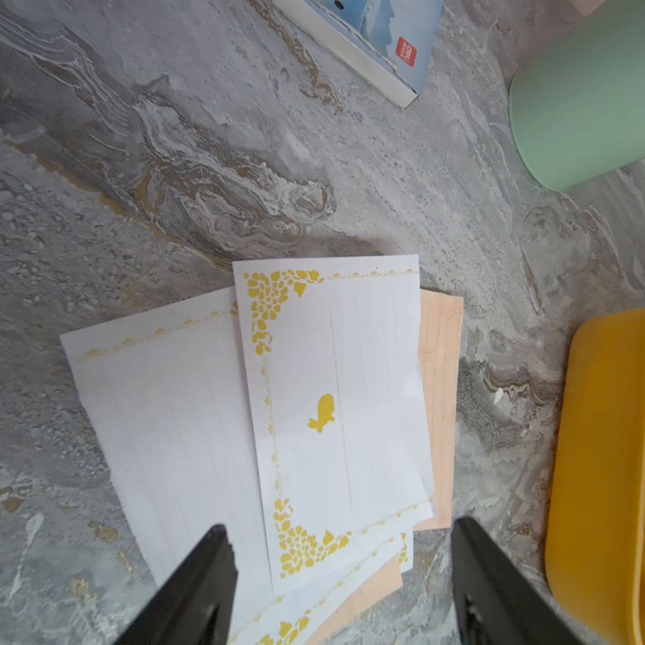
Check the length of the sheet at column 328, row 314.
14.8cm
How far away from the viewer does the sheet at column 328, row 314 sit?
18.5cm
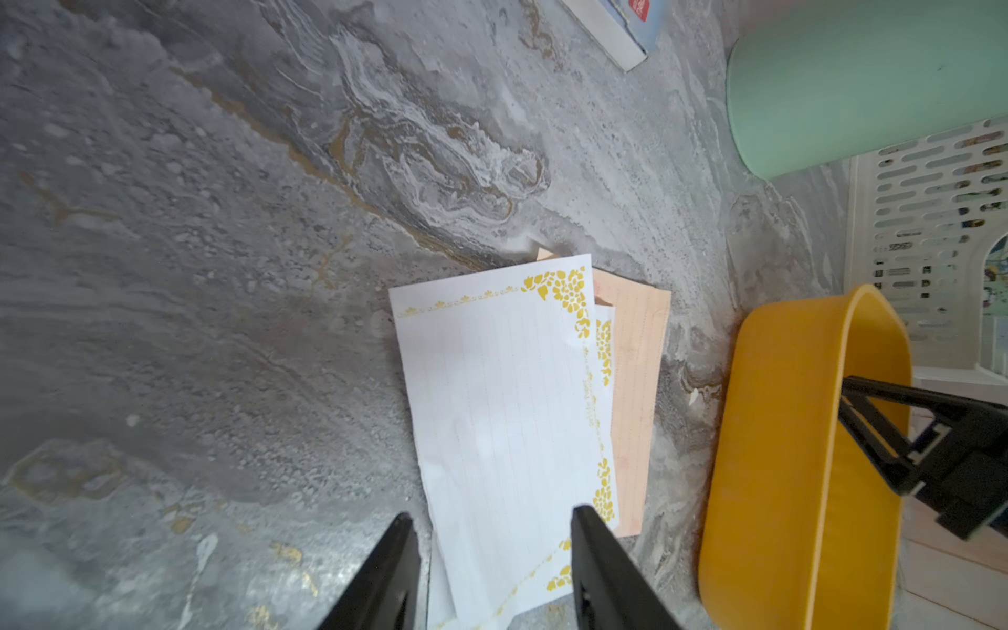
Check the length of the stationery paper at column 499, row 346.
15.0cm
How far away from the viewer does the stationery paper at column 499, row 346 sit?
15.3cm
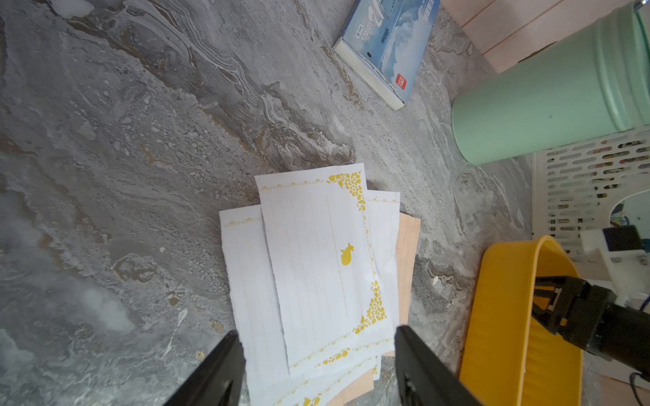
How far away from the viewer does the sheet at column 337, row 326 sit?
19.6cm
